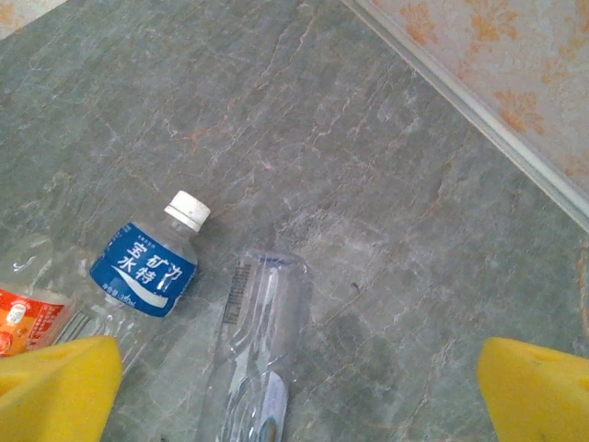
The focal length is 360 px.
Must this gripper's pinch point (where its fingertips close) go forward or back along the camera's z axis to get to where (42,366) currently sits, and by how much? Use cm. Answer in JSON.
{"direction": "back", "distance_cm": 2.1}

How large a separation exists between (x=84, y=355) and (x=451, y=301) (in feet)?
0.845

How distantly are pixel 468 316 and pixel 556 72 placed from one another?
20.9 centimetres

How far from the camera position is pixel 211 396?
27.3 cm

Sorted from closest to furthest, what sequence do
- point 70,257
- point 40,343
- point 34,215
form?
1. point 40,343
2. point 70,257
3. point 34,215

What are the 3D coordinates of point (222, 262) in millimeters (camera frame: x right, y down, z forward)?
(-64, 38, 305)

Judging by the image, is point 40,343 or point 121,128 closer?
point 40,343

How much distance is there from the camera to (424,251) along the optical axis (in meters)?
0.288

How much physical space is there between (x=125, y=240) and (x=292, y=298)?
13.2 cm

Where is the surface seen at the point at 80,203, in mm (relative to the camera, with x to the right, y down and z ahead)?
(-207, -14, 339)

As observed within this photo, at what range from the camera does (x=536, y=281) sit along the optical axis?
0.271 metres

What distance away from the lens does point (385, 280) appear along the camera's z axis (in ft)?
0.934

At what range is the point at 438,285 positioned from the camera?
27.9cm

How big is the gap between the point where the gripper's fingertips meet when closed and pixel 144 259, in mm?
188

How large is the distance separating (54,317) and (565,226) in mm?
401

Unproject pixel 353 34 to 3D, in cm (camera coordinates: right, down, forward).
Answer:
(5.6, -18.4, 36.0)

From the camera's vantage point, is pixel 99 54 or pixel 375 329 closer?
pixel 375 329

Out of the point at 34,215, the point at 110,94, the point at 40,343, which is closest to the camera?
the point at 40,343

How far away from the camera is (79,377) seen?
77 millimetres

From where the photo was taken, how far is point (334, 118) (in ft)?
1.094

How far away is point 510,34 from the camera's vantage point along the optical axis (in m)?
0.302

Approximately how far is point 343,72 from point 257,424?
314mm

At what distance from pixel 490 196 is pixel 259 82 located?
23.7cm

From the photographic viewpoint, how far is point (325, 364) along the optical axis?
10.68 inches

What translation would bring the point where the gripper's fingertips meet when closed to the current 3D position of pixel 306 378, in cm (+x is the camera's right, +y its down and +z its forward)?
(0.6, 8.5, 17.7)

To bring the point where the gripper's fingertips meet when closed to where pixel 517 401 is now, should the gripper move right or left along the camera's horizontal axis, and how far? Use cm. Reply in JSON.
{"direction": "right", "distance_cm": 4.8}

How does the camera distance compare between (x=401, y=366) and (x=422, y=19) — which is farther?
(x=422, y=19)
